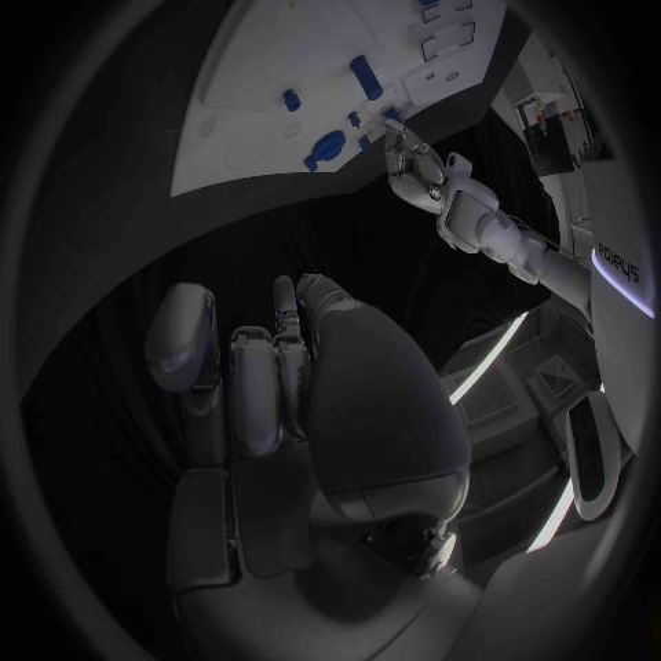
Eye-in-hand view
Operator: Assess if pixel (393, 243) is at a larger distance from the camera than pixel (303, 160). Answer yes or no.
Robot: Yes
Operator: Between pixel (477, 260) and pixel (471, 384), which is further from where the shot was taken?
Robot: pixel (471, 384)
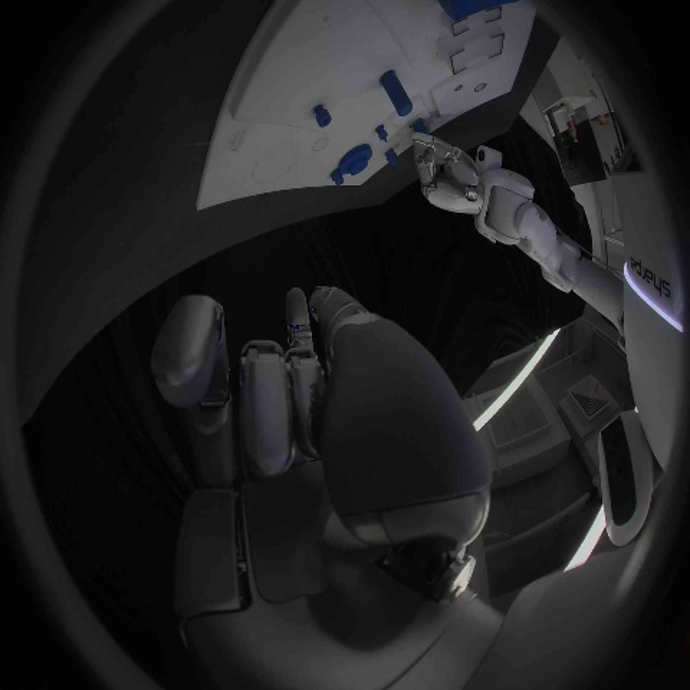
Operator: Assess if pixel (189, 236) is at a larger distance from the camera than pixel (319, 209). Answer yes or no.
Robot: No
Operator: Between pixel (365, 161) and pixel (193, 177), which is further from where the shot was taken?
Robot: pixel (365, 161)
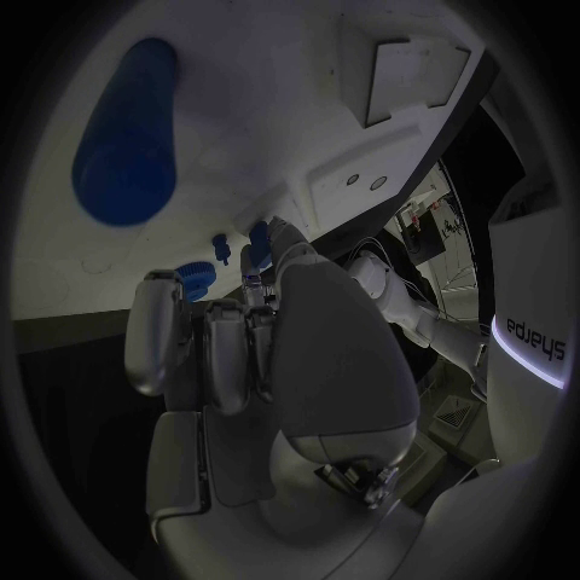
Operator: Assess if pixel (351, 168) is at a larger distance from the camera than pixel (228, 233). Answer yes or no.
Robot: No
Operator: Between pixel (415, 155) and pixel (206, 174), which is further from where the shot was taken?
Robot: pixel (415, 155)
